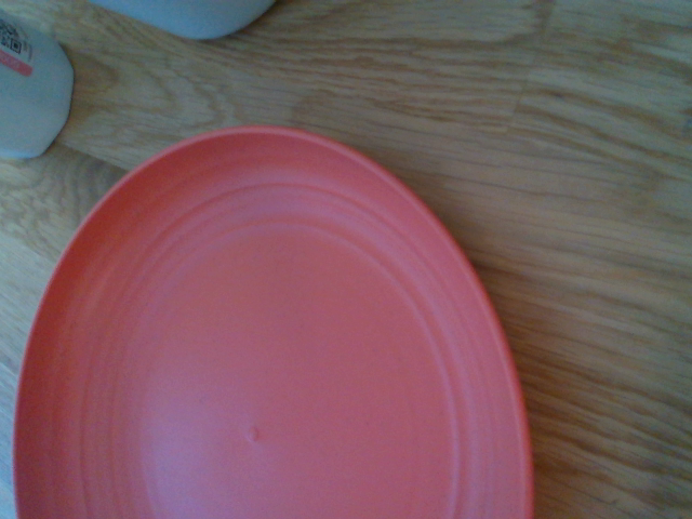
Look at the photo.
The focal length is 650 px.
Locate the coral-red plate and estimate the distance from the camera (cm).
(x=271, y=346), 22.0 cm
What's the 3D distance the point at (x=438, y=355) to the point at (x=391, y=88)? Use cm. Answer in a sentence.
The estimated distance from the point at (x=391, y=88) to the point at (x=438, y=355) is 8.7 cm.
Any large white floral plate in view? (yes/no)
No.
